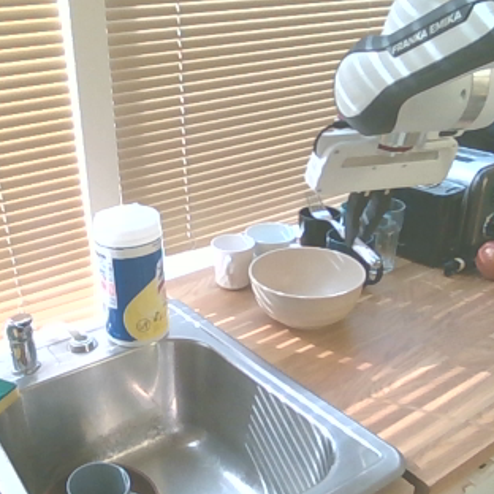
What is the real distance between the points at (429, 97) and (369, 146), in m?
0.165
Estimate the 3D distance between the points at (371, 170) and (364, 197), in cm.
4.9
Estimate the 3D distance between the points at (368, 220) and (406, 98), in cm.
30.4
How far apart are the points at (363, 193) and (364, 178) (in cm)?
3.7
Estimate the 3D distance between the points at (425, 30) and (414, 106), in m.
0.091
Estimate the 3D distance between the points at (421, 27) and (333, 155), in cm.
24.5
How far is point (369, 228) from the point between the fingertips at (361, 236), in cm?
2.3
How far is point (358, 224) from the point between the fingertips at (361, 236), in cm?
2.7
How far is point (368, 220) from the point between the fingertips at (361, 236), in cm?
3.9
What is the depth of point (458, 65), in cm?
51.2
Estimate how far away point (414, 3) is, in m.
0.674
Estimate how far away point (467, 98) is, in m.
0.623
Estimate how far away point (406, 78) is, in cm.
56.5
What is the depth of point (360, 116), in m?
0.632
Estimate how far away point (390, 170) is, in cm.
81.1
